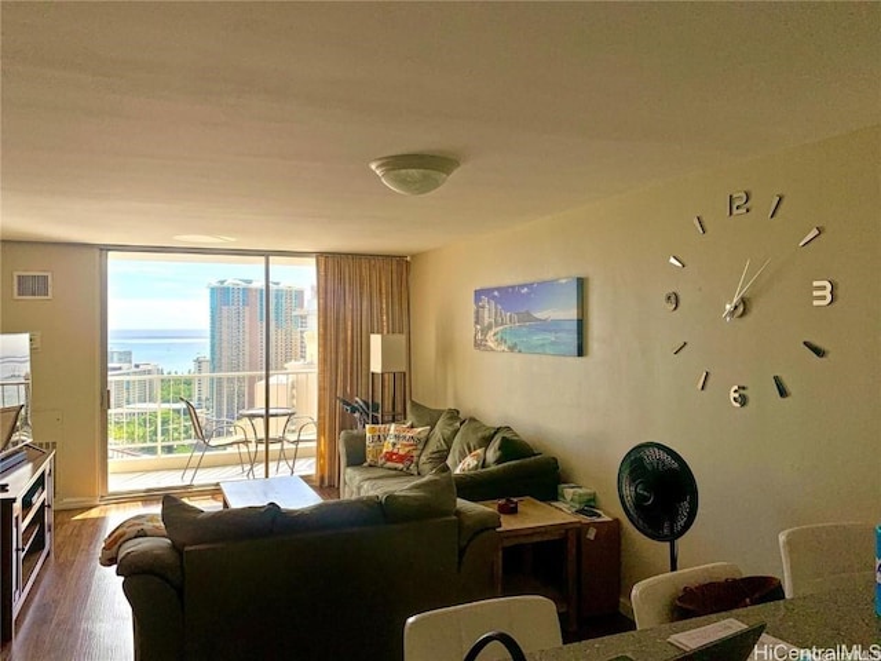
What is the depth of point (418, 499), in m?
2.820
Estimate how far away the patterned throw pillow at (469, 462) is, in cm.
426.6
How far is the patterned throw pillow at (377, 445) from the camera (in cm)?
528.5
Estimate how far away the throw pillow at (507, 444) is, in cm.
404.7
